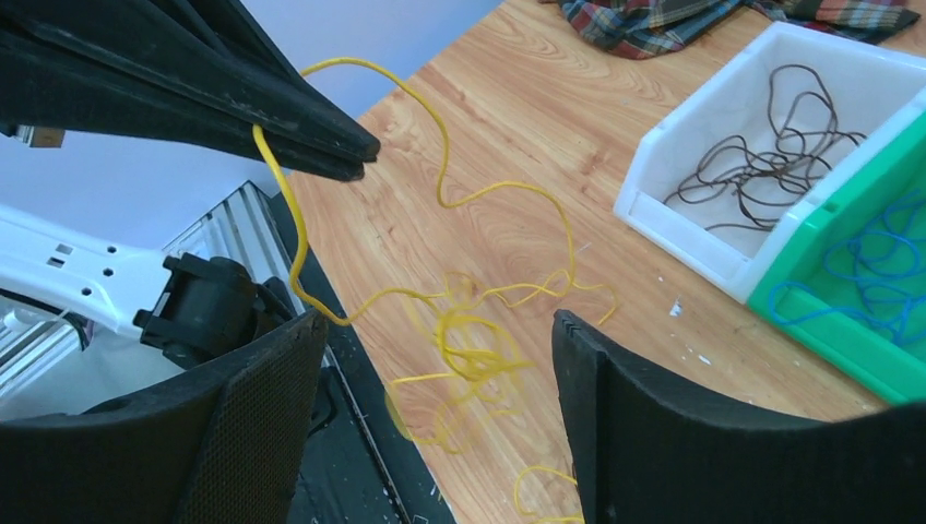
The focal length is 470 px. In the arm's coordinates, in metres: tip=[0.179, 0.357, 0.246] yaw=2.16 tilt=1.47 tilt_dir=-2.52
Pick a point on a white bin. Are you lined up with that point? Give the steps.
White bin: at (873, 76)
Spot straight below the gripper: (574, 461)
Gap right in the image ≈ 0.244 m
Gap up in the image ≈ 0.210 m
Image right, in the arm's axes = (cos(yaw), sin(yaw)) = (cos(2.16), sin(2.16)) = (-0.556, 0.831)
Image up, in the arm's axes = (-sin(yaw), cos(yaw)) = (-0.831, -0.556)
Move = gap right × image right + gap up × image up = 0.244 × (-0.556, 0.831) + 0.210 × (-0.831, -0.556) = (-0.310, 0.086) m
New position = tip + move = (0.179, 0.357) + (-0.310, 0.086) = (-0.131, 0.443) m
Length of the move = √((-0.310)² + 0.086²) = 0.322 m
Lined up (within 0.02 m)? 0.322 ≥ 0.02, so no
